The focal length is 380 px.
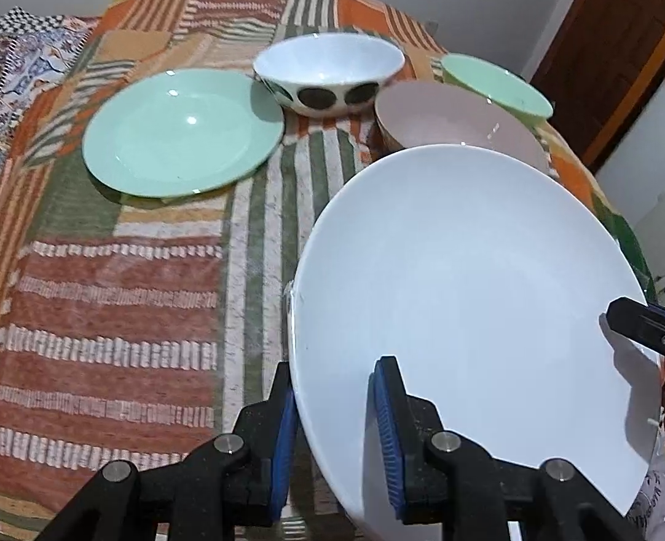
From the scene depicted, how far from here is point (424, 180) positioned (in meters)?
0.16

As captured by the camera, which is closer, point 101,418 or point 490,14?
point 101,418

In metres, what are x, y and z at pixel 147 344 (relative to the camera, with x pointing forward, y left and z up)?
(0.210, 0.114, -0.045)

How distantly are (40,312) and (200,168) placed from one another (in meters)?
0.17

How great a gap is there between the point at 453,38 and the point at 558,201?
6.643 feet

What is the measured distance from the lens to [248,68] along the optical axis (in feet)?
1.22

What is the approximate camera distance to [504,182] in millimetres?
177

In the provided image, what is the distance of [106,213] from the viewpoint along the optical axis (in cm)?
25.0

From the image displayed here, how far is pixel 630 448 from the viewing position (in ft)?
0.40

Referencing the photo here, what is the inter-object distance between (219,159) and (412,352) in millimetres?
237

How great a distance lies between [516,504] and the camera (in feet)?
0.20

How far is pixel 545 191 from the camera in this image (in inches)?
7.03

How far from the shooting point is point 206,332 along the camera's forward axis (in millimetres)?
222

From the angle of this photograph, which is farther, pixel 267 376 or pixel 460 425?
pixel 267 376

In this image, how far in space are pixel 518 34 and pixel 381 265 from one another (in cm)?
239.5

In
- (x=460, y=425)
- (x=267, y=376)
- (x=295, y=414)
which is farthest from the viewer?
(x=267, y=376)

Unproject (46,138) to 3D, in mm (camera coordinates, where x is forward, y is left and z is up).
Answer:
(304, 311, 143)

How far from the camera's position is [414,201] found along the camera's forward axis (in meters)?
0.16

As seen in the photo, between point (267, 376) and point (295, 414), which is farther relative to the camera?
point (267, 376)

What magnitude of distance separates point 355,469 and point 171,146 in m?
0.30

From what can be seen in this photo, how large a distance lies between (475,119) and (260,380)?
0.30 meters

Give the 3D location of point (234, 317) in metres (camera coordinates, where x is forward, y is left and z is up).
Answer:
(0.230, 0.062, -0.030)

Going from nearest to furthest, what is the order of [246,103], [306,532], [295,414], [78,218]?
1. [295,414]
2. [306,532]
3. [78,218]
4. [246,103]
